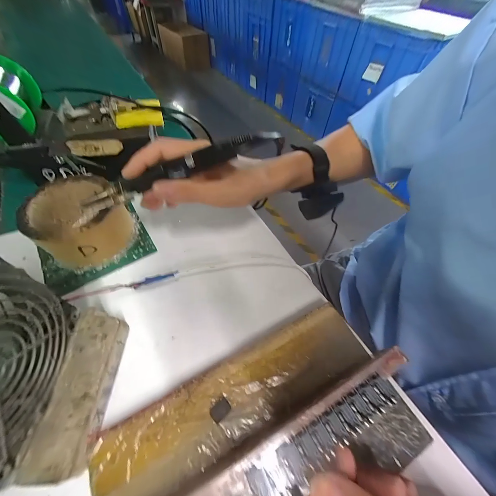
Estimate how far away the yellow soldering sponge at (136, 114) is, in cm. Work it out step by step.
Edges: (115, 116), (161, 112)
Physical size ≈ 7.0 cm
Apparent size = sqrt((161 - 115)^2 + (116 - 112)^2) = 46 px
Focal length ≈ 220 px
Distance from the camera = focal length * physical size / apparent size = 220 * 7.0 / 46 = 33.5 cm
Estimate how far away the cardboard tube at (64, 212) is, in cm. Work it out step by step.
Edges: (46, 184), (105, 266)
Physical size ≈ 12.0 cm
Apparent size = sqrt((105 - 46)^2 + (266 - 184)^2) = 101 px
Distance from the camera = focal length * physical size / apparent size = 220 * 12.0 / 101 = 26.1 cm
